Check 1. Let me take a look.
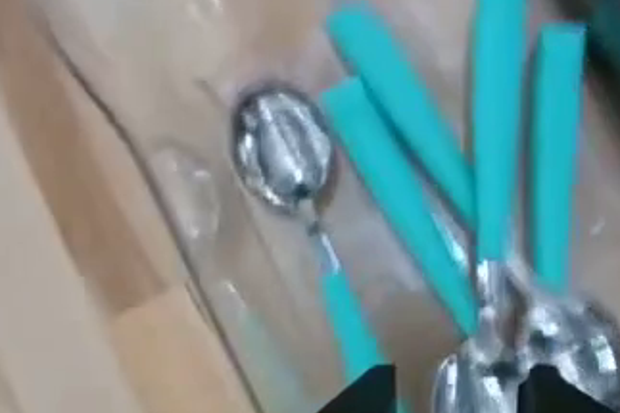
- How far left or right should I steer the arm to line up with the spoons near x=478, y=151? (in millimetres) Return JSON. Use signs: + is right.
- {"right_mm": 18}
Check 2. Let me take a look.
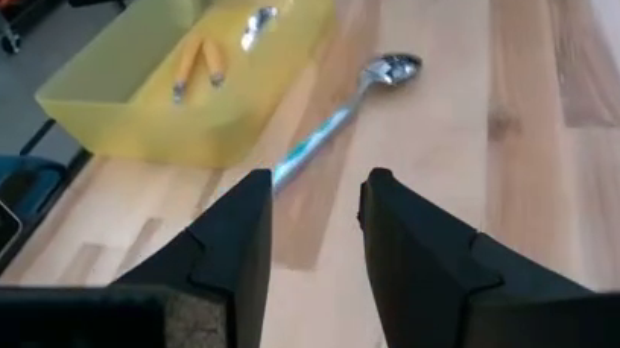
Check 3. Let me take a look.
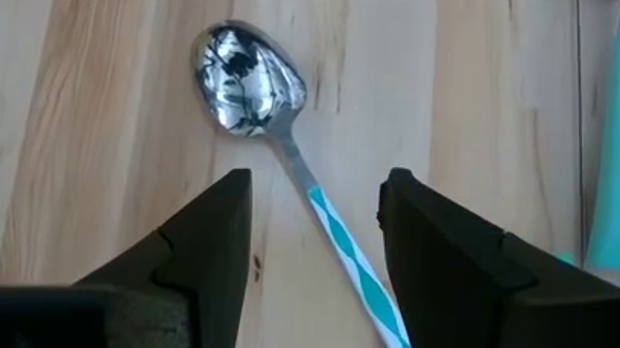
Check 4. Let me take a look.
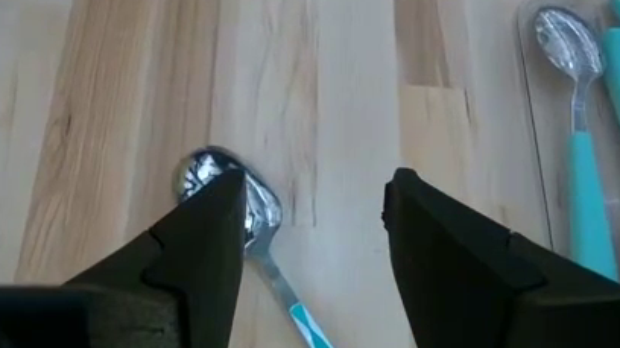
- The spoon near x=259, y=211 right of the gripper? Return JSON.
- {"estimate": false}
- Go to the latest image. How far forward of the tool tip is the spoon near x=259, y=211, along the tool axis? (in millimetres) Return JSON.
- {"estimate_mm": 94}
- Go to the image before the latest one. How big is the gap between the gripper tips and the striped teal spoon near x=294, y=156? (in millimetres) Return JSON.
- {"estimate_mm": 100}
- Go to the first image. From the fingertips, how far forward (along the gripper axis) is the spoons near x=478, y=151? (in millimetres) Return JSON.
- {"estimate_mm": 136}
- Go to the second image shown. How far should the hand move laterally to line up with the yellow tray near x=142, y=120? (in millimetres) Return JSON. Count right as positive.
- {"right_mm": -103}
